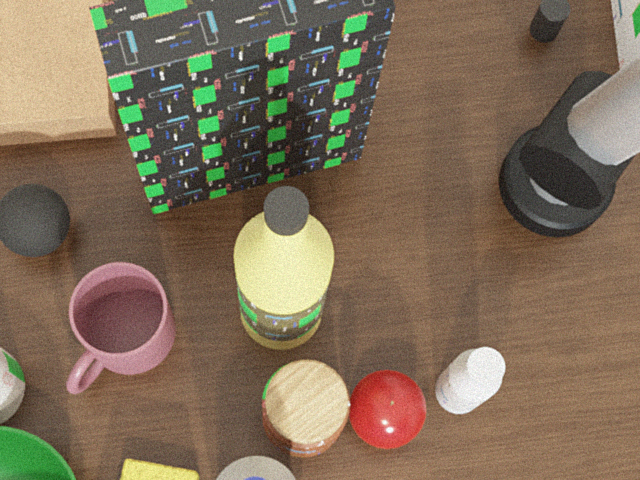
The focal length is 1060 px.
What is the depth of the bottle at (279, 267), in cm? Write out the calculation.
True span ≈ 7.3 cm
Edges: (234, 258), (329, 277)
Span in the image = √((329 - 234)² + (277 - 258)²) = 97 px
Distance = focal length · true span / span in the image = 1060 · 7.3 / 97 = 79.8 cm
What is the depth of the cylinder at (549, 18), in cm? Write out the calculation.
True span ≈ 2.9 cm
Edges: (536, 12), (562, 25)
Span in the image = √((562 - 536)² + (25 - 12)²) = 29 px
Distance = focal length · true span / span in the image = 1060 · 2.9 / 29 = 106.0 cm
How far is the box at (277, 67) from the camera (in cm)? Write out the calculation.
True span ≈ 20.6 cm
Edges: (119, 110), (388, 38)
Span in the image = √((388 - 119)² + (110 - 38)²) = 278 px
Distance = focal length · true span / span in the image = 1060 · 20.6 / 278 = 78.5 cm
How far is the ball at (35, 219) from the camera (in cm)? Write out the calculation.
True span ≈ 6.4 cm
Edges: (35, 184), (35, 256)
Span in the image = 256 - 184 = 72 px
Distance = focal length · true span / span in the image = 1060 · 6.4 / 72 = 94.2 cm
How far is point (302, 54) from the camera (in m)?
0.776
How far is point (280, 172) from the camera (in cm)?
100.3
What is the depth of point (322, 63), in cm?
80.1
